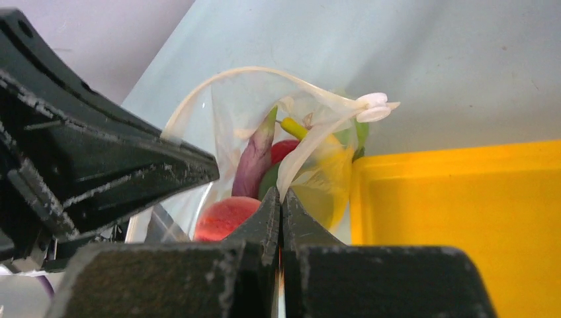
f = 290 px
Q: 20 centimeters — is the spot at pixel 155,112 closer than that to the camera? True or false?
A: False
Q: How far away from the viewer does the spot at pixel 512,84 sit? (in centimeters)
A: The depth is 32.3 centimeters.
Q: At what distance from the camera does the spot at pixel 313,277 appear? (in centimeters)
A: 3.2 centimeters, roughly.
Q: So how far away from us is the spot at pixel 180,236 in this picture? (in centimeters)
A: Somewhere near 44.4 centimeters.
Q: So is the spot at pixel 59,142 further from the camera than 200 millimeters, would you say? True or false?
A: False
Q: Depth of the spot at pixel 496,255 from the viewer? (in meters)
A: It's 0.289 meters away.
